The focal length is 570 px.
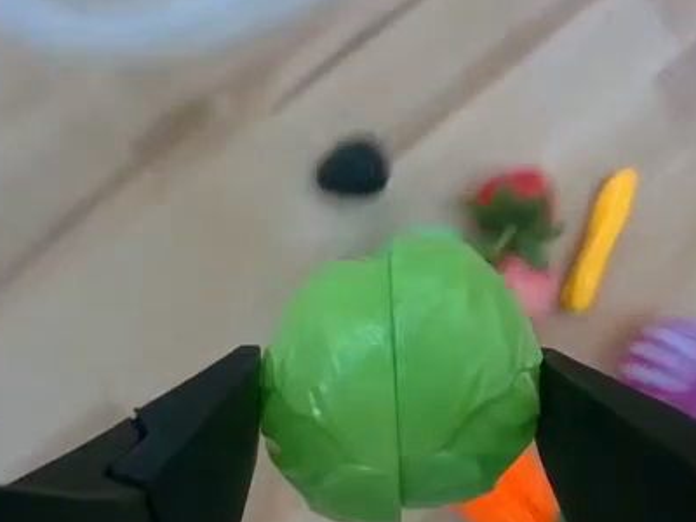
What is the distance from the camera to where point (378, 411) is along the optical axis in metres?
0.09

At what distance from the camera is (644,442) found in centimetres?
7.0

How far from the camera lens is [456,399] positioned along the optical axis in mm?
88

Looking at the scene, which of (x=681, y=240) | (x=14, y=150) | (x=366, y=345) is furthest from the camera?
(x=681, y=240)

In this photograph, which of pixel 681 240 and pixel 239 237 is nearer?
pixel 239 237

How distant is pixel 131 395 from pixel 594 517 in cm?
17.3

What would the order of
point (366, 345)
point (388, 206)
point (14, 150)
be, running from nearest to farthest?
1. point (366, 345)
2. point (14, 150)
3. point (388, 206)

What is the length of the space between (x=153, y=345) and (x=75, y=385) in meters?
0.03

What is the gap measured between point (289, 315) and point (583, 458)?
52 millimetres

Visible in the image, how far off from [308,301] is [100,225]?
0.13 meters

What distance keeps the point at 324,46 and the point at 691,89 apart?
172mm

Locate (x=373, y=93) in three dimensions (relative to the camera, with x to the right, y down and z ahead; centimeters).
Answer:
(1.0, -6.5, 22.2)

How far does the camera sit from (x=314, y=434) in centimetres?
8.9

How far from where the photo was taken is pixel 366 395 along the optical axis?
0.288 ft

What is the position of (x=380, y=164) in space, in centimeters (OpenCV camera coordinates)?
(1.2, -3.5, 20.5)

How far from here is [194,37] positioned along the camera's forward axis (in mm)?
204

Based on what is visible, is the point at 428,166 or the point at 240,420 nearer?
the point at 240,420

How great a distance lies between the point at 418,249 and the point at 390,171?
0.430 feet

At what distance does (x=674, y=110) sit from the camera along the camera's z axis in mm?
257

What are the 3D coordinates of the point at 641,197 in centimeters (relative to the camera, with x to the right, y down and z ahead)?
(13.3, -2.9, 25.6)

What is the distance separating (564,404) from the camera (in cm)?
8.9

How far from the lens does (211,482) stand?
0.08 m

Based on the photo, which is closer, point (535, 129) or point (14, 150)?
point (14, 150)
